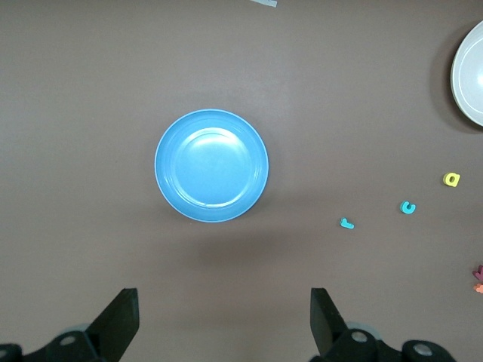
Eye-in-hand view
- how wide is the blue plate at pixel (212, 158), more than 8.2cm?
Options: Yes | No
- Yes
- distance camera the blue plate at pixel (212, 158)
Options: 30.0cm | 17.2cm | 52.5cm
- 52.5cm
